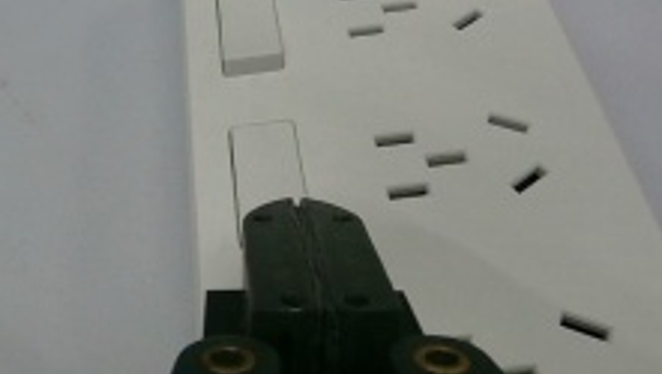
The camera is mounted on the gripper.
Locate the white power strip and estimate the distance from the camera (cm). Return JSON. Answer: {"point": [447, 106], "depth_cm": 14.0}
In this picture, how far from the camera is the surface at (181, 360), in cm? Return JSON. Answer: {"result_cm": 6.8}
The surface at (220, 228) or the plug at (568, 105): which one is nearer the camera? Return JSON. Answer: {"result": null}
